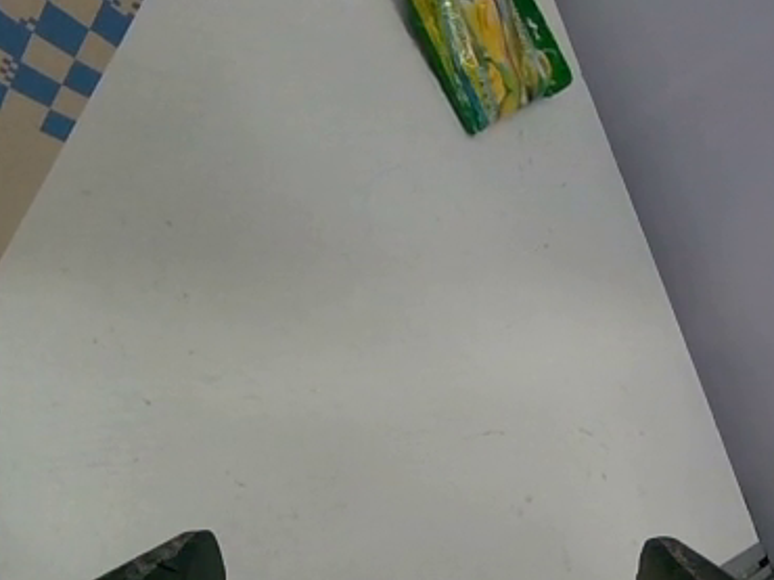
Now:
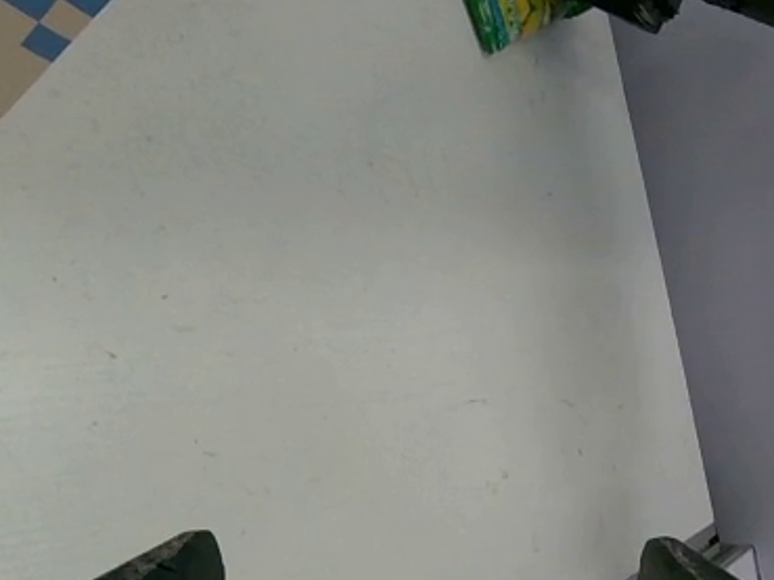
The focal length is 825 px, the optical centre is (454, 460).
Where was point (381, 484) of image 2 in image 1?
[405, 510]
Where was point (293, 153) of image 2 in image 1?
[297, 227]
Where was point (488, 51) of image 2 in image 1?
[471, 131]
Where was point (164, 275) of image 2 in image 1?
[189, 334]
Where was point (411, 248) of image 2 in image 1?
[414, 300]
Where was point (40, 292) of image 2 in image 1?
[83, 352]
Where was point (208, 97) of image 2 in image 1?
[217, 187]
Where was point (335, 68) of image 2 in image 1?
[329, 154]
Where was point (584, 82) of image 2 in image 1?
[570, 147]
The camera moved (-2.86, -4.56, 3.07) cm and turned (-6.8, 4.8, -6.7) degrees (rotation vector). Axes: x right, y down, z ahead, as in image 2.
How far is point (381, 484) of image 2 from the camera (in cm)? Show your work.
Same point in image 1: (405, 510)
Lens distortion: small
Corrected for the turn = (405, 510) rotated by (6.8, -4.8, 6.7) degrees = (335, 402)
Shift in y = 402 − 484 = -82 px
Pixels from centre = 402 − 460 = -58 px
Depth = (focal length × move down − pixels from centre × move ahead) ÷ shift = (825 × (-4.56) − (-58) × 3.07) ÷ (-82) = (-3762 − (-178.06)) ÷ (-82) = -3583.94 ÷ (-82) = 43.7 cm
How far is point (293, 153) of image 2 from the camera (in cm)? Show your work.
Same point in image 1: (297, 227)
Lens distortion: small
Corrected for the turn = (297, 227) rotated by (6.8, -4.8, 6.7) degrees = (252, 89)
Shift in y = 89 − 153 = -64 px
Pixels from centre = 89 − 460 = -371 px
Depth = (focal length × move down − pixels from centre × move ahead) ÷ shift = (825 × (-4.56) − (-371) × 3.07) ÷ (-64) = (-3762 − (-1138.97)) ÷ (-64) = -2623.03 ÷ (-64) = 41.0 cm
